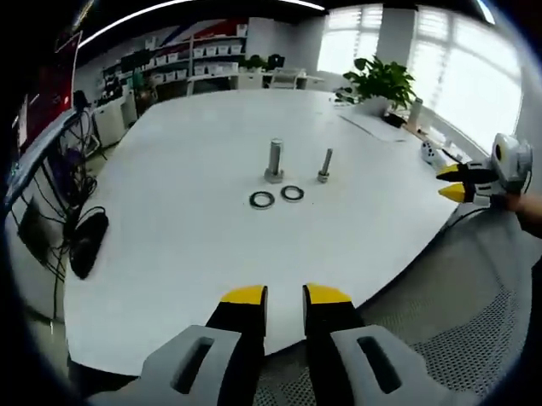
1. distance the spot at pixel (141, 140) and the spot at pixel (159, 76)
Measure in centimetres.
492.4 centimetres
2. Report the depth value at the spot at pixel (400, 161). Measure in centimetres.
40.4 centimetres
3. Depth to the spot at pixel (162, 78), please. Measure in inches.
128.0 inches
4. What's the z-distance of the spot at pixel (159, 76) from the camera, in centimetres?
318.4 centimetres
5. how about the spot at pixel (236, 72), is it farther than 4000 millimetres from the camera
No
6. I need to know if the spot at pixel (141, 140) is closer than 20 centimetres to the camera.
No
